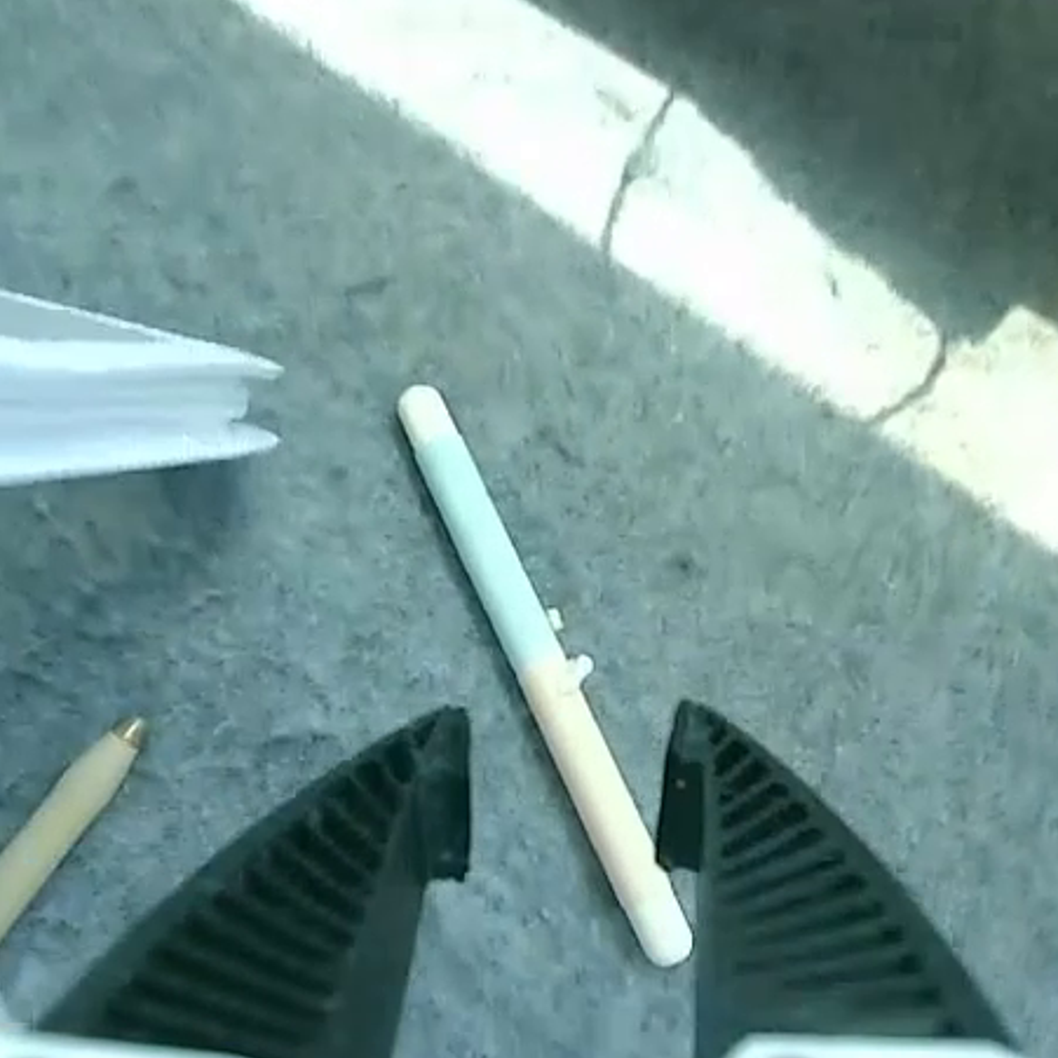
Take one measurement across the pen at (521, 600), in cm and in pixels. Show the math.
Real span ≈ 14.2 cm
Opposite edges: (421, 385), (686, 957)
Apparent span = sqrt((686 - 421)^2 + (957 - 385)^2) = 630 px
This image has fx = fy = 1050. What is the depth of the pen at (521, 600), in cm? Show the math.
Distance from the camera = focal length * real span / apparent span = 1050 * 14.2 / 630 = 23.7 cm
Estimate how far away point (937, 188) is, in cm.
29.3
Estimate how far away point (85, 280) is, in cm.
25.4
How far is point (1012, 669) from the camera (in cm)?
26.2
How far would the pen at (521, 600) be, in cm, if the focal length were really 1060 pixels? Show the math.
Distance from the camera = focal length * real span / apparent span = 1060 * 14.2 / 630 = 23.9 cm
